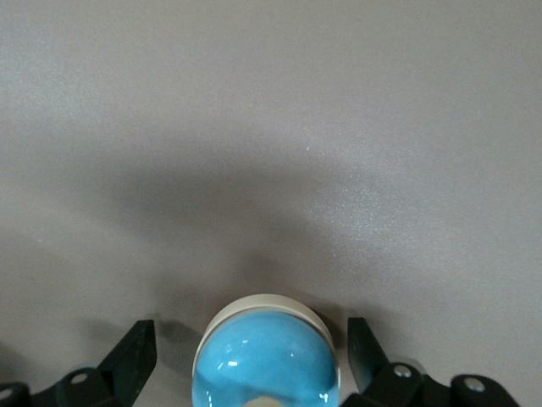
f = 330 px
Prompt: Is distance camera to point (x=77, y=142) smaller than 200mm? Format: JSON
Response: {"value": true}

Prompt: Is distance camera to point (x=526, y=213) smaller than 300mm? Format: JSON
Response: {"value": true}

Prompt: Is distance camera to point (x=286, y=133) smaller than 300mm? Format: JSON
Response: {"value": true}

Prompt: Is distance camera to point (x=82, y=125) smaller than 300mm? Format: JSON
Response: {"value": true}

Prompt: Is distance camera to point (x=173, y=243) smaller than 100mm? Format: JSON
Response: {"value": false}

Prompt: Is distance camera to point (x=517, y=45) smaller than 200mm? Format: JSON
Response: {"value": true}

